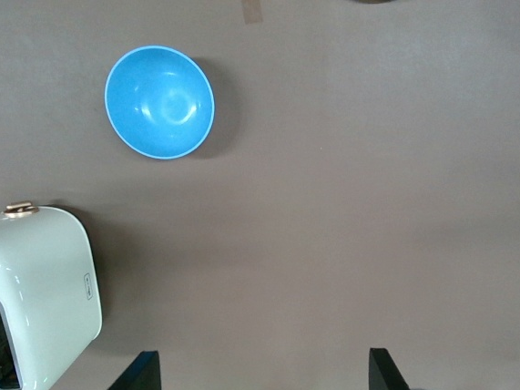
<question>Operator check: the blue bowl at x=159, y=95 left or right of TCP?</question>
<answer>left</answer>
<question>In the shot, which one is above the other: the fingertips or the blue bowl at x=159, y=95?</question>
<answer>the blue bowl at x=159, y=95</answer>
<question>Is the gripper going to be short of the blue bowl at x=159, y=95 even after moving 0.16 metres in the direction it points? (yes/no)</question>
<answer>yes</answer>
